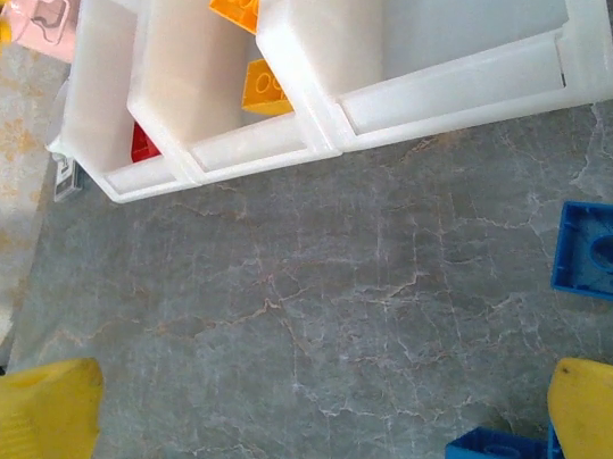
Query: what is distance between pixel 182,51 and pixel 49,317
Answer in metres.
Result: 0.385 m
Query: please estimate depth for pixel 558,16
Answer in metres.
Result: 0.183 m
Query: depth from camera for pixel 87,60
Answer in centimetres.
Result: 37.0 cm
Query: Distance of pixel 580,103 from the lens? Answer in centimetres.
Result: 15.2 cm
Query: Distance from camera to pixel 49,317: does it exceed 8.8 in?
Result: yes
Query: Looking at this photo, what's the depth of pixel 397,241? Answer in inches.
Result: 8.9 in
